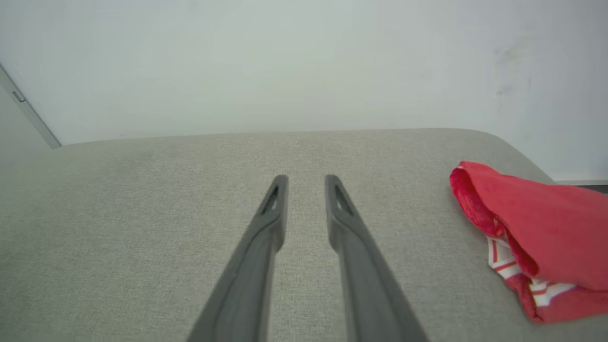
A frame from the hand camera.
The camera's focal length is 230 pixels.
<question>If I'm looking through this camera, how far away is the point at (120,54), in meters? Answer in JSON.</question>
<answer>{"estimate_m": 0.593}</answer>
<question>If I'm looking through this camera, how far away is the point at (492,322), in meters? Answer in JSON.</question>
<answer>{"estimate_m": 0.194}</answer>
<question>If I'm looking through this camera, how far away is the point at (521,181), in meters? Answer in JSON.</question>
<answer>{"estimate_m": 0.280}</answer>
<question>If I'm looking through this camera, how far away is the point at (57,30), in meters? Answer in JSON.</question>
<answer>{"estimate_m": 0.567}</answer>
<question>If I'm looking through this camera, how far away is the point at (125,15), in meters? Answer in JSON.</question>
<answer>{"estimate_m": 0.537}</answer>
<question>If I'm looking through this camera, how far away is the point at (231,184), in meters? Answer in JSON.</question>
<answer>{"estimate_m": 0.355}</answer>
